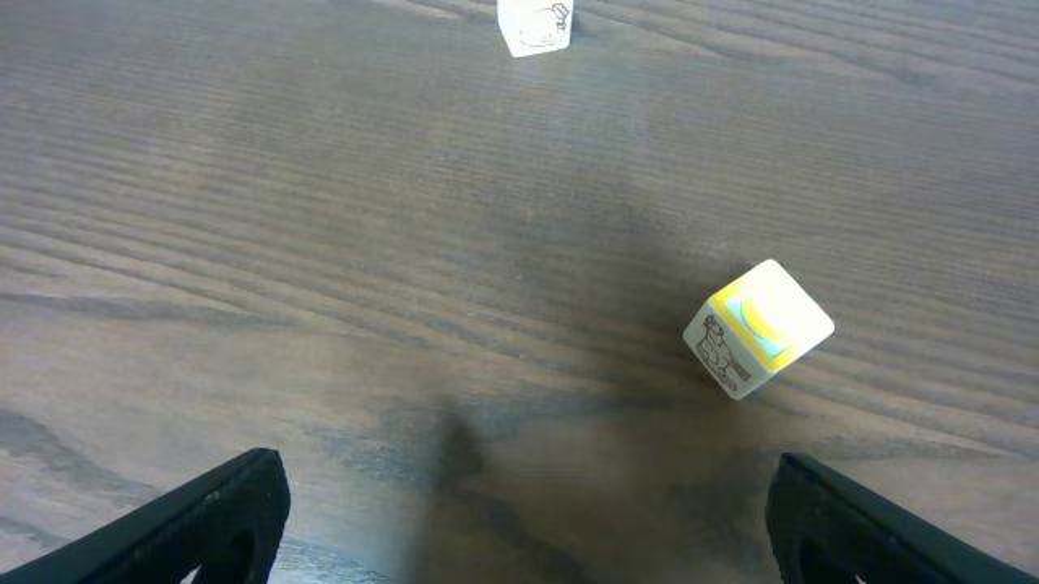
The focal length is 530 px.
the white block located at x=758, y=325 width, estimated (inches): 1.6
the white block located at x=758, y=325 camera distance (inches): 6.4
